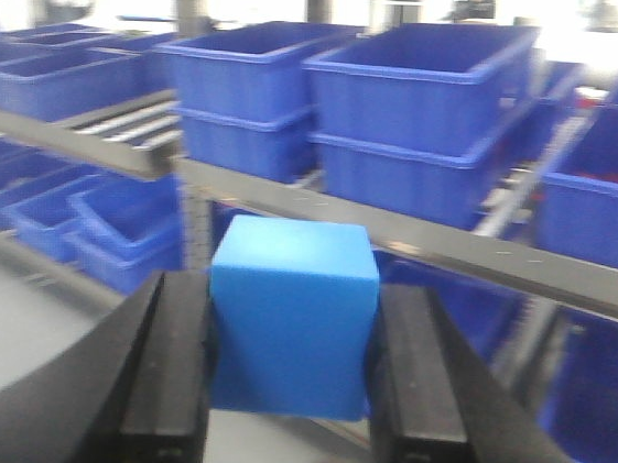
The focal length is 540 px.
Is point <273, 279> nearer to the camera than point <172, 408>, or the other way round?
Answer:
point <172, 408>
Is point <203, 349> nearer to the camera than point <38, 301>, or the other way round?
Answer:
point <203, 349>
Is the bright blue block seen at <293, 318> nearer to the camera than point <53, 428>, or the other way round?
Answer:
point <53, 428>
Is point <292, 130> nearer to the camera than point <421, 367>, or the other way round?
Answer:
point <421, 367>
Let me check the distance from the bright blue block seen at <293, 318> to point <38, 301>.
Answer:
105.1in
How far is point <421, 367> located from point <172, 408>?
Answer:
1.5in
